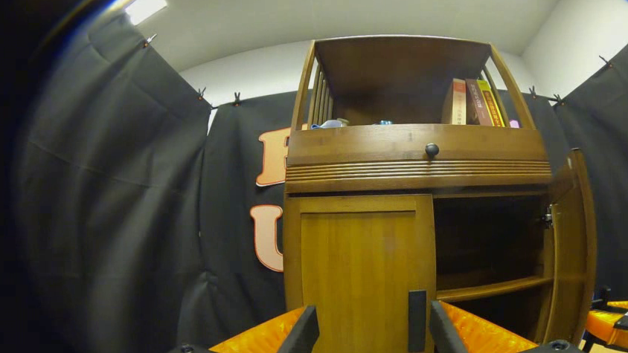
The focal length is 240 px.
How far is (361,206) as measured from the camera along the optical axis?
42.3cm

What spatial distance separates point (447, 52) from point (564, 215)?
2.273 ft

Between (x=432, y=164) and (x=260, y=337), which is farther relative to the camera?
(x=432, y=164)

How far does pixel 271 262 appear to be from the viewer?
3.058 feet

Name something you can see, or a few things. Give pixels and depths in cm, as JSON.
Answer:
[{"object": "double-door shoe cabinet", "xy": [417, 151], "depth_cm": 43.2}]

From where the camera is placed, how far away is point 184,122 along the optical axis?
106.5cm

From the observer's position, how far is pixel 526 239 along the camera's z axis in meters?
0.39

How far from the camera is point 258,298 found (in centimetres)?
89.5

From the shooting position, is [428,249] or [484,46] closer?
[428,249]

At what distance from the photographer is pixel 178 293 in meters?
0.74

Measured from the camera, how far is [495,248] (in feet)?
1.85

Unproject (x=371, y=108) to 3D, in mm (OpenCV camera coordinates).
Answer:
(219, -313, 904)

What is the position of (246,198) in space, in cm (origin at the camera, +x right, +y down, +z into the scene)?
(-31.9, 10.7, 108.3)

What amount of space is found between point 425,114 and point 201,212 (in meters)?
1.08

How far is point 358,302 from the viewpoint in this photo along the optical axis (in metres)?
0.37

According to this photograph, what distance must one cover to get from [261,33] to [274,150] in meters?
1.90

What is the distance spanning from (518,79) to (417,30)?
114.5 centimetres

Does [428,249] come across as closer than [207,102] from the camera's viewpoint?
Yes
